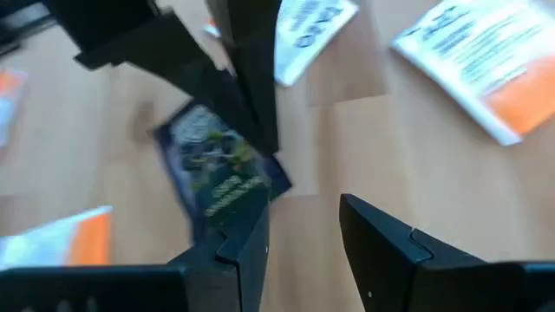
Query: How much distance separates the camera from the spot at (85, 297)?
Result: It's roughly 3.5 centimeters from the lens.
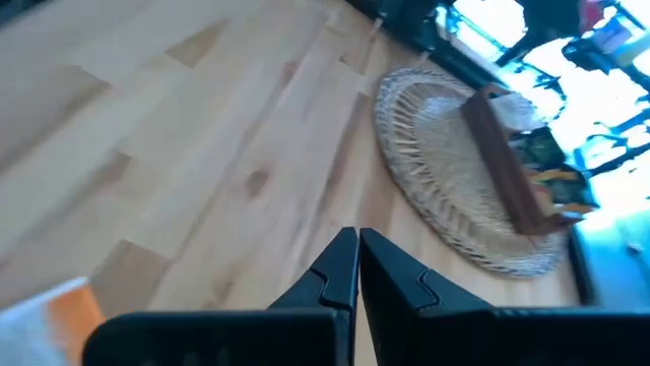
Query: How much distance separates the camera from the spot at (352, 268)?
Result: It's roughly 7.5 centimeters from the lens.
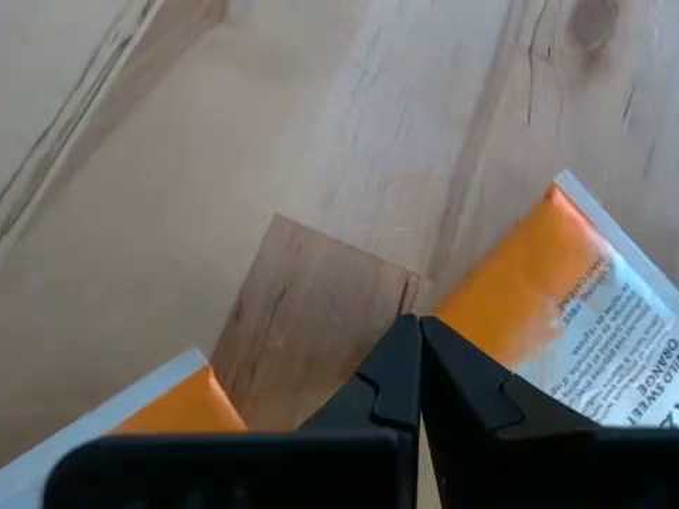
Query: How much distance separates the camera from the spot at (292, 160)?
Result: It's roughly 9.3 centimeters from the lens.
